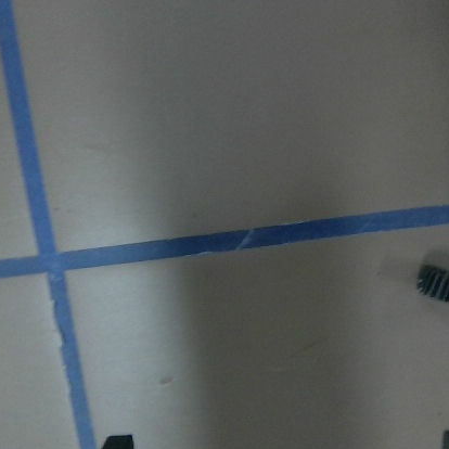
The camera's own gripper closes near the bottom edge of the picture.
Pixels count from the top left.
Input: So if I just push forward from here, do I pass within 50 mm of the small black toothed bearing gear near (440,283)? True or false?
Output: False
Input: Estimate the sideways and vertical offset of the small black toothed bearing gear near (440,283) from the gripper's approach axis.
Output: Right 8.5 cm; up 3.6 cm
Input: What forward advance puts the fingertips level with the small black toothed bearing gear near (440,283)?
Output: 9.9 cm
